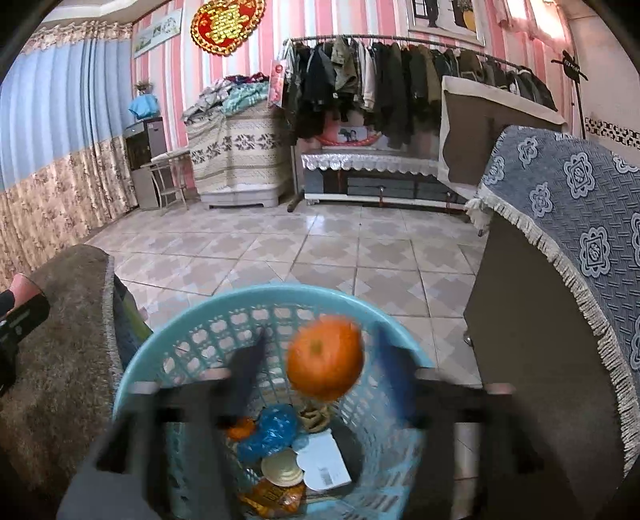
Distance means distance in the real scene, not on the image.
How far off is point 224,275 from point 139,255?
2.736ft

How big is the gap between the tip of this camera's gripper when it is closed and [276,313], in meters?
0.135

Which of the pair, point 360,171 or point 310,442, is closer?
point 310,442

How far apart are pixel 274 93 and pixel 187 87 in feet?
4.225

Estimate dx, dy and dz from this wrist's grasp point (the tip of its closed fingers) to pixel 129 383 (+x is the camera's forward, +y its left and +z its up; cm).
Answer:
(0.7, 15.7, -6.1)

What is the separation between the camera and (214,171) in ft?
5.708

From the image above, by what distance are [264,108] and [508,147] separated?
157.1 cm

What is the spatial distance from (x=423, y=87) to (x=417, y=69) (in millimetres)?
136

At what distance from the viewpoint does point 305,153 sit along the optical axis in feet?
5.709

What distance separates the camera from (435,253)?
1.232 metres

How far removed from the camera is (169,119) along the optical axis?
77.11 inches

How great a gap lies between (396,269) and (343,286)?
11.08 inches

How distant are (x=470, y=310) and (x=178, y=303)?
116.2cm

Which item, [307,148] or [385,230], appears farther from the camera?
[307,148]

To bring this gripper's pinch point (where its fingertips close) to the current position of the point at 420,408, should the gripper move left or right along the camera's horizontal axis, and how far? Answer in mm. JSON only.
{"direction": "right", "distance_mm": 29}

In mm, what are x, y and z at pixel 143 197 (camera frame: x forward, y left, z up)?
(2179, 2002, 731)

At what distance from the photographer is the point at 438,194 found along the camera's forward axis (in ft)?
5.472

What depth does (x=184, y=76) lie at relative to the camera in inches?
66.22

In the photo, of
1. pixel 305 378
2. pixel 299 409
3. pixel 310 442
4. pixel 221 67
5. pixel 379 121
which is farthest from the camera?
pixel 221 67

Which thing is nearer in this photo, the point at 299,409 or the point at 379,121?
the point at 299,409

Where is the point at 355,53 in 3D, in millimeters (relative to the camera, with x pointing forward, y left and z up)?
(1173, -226, 1377)

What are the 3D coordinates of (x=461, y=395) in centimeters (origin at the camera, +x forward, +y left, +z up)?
(6.3, -4.6, -4.3)

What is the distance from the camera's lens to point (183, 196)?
2.081 m

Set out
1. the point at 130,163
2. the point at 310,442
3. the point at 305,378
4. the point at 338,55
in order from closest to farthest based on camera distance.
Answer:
1. the point at 305,378
2. the point at 310,442
3. the point at 338,55
4. the point at 130,163

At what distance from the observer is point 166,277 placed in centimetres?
114.2

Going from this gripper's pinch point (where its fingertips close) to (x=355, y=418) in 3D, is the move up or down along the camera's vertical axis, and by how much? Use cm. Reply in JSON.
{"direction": "down", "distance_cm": 16.8}

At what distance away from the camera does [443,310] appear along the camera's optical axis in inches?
34.43
